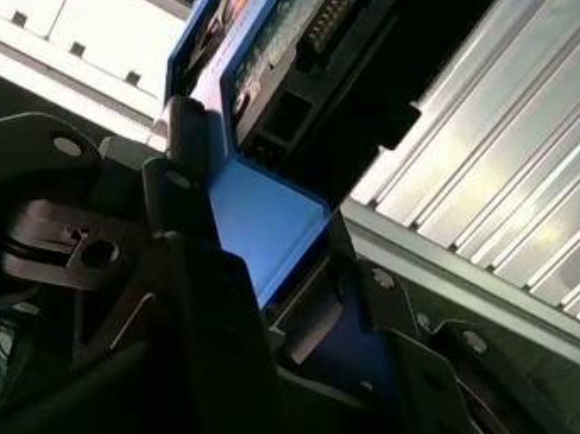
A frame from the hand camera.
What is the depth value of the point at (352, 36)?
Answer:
Maybe 12.2 centimetres.
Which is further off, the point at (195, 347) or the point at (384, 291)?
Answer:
Farther: the point at (384, 291)
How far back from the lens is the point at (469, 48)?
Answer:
Somewhere near 45.5 centimetres.
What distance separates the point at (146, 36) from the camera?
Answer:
Looks like 41.7 centimetres.
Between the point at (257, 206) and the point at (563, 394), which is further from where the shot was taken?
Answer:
Farther: the point at (563, 394)
